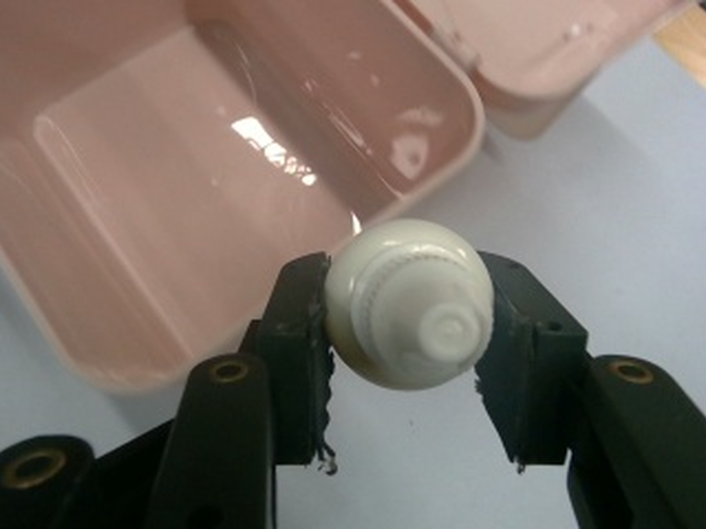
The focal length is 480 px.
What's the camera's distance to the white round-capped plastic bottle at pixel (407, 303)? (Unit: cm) Approximately 7.8 centimetres.
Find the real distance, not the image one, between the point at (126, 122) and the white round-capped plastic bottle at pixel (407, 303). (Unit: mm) Around 277 millimetres, point to point.
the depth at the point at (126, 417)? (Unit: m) Its depth is about 0.251 metres.
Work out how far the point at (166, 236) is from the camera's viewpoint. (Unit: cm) Around 27.8 centimetres.
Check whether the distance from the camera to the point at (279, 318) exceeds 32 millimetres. yes
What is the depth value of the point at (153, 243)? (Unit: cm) I'd estimate 27.7 centimetres.
